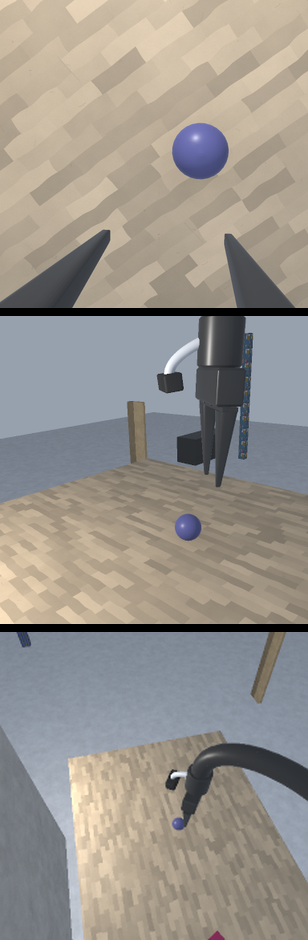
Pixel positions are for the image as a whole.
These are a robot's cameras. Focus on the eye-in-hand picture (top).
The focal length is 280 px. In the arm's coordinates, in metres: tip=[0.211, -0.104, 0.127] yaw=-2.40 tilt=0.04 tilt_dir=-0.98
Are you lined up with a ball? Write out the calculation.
Ball: at (200, 150)
Spot straight below the gripper: (177, 186)
Offset right in the picture ≈ 0.017 m
Offset up in the picture ≈ 0.035 m
Picture right, in the arm's axes = (cos(yaw), sin(yaw)) = (cos(-2.40), sin(-2.40)) = (-0.737, -0.675)
Picture up, in the arm's axes = (-sin(yaw), cos(yaw)) = (0.675, -0.737)
Move = offset right × picture right + offset up × picture up = 0.017 × (-0.737, -0.675) + 0.035 × (0.675, -0.737) = (0.011, -0.037) m
New position = tip + move = (0.211, -0.104) + (0.011, -0.037) = (0.222, -0.141) m
Distance to move = √(0.011² + (-0.037)²) = 0.039 m
Lined up (within 0.02 m)? 0.039 ≥ 0.02, so no
